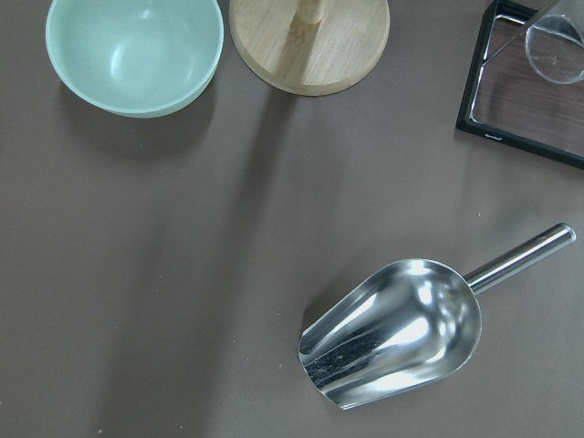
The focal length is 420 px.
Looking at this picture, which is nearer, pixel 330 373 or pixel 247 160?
pixel 330 373

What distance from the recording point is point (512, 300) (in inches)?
15.00

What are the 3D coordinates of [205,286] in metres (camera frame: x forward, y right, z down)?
(0.360, -0.074, 0.059)

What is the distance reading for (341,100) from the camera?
39.2cm

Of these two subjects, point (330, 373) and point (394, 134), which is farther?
point (394, 134)

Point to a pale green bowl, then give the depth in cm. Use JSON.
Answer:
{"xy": [135, 53], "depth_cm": 37.6}

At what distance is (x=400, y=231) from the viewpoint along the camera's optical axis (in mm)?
380

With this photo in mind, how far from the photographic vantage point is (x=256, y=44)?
38.6cm

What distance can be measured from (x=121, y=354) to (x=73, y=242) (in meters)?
0.102

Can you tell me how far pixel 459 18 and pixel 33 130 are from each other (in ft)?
1.346

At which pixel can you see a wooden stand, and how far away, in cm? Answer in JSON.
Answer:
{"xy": [308, 41], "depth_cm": 39.1}

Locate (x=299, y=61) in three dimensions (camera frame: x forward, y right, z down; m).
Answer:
(0.387, 0.006, -0.143)

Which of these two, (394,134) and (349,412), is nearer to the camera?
(349,412)

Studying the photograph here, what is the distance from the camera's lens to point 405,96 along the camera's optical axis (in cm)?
39.9

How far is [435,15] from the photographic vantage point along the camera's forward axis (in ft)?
1.356

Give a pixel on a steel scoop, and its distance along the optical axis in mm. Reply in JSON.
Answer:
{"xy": [401, 333], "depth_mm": 343}

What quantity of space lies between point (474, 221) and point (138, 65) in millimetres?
336

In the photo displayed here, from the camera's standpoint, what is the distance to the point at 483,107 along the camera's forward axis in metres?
0.401

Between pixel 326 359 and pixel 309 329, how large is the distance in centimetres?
2.7

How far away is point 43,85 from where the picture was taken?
14.60 inches
